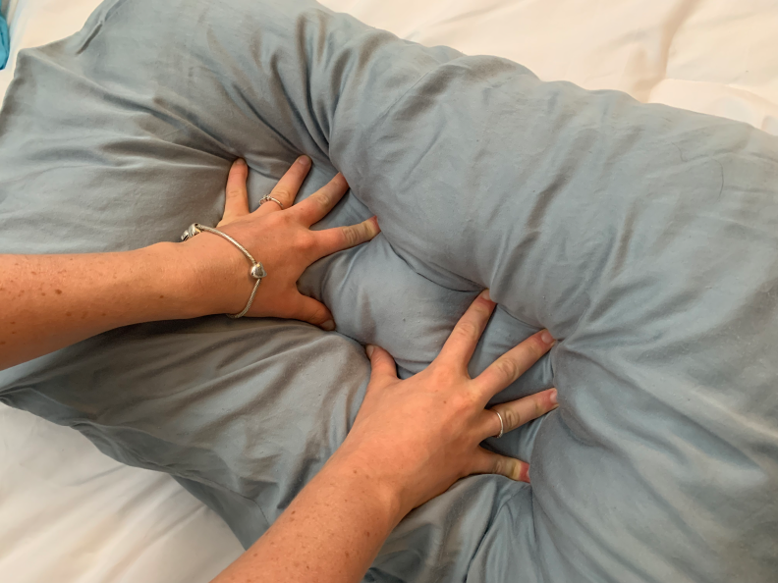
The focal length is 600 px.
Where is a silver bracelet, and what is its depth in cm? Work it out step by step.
Location: (252, 272)
Edge pixels: (198, 223), (255, 294)
Apparent span = √((255 − 198)² + (294 − 223)²) = 91 px
Actual span ≈ 6.0 cm
Depth = focal length × actual span ÷ apparent span = 600 × 6.0 ÷ 91 = 39.6 cm
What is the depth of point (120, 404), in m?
0.39
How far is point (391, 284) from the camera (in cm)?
40.8
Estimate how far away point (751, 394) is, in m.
0.29
